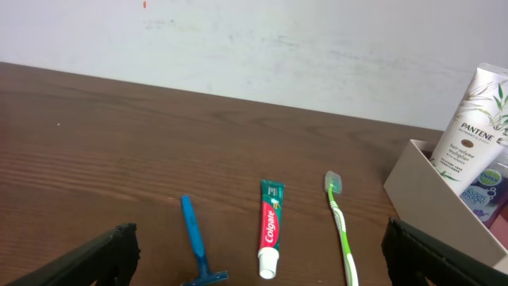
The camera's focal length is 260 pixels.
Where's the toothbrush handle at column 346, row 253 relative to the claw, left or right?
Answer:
Right
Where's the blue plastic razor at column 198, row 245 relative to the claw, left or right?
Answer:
Left
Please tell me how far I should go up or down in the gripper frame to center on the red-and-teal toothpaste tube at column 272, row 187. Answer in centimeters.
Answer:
14 cm down
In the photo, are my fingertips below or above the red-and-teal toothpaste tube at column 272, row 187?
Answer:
Below
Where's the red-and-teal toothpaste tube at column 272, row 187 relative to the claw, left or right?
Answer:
Right
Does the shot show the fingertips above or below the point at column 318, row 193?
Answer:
Below
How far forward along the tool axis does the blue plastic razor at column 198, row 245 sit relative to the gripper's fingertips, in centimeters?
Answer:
12 cm
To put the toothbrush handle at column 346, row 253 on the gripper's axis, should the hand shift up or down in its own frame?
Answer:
Down
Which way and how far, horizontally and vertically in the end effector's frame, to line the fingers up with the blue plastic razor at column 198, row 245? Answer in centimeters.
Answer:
6 cm left, then 13 cm down
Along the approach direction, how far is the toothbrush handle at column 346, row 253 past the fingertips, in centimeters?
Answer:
13 cm
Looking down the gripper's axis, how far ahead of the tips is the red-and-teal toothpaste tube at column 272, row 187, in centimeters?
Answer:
22 cm
